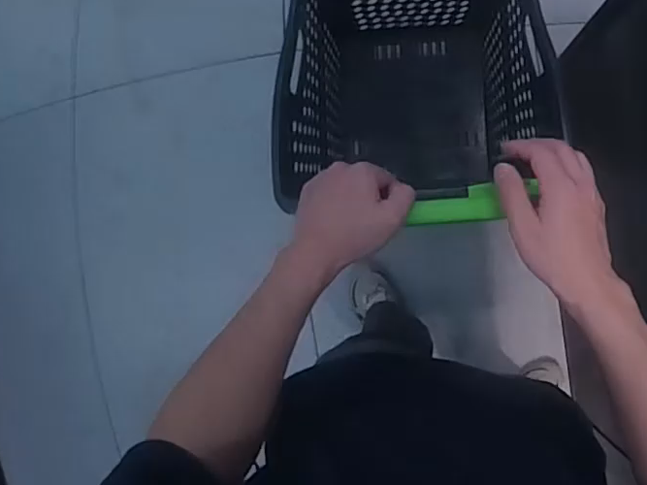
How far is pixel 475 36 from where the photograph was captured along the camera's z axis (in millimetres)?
1219

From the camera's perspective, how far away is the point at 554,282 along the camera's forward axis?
1.394ft

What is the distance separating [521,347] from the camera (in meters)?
1.337

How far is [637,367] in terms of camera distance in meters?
0.372

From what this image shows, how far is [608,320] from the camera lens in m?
0.397

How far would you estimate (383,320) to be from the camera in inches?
51.35

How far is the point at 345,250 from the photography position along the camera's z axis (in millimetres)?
484

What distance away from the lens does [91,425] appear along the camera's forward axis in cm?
142.4

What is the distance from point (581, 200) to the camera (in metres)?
0.425
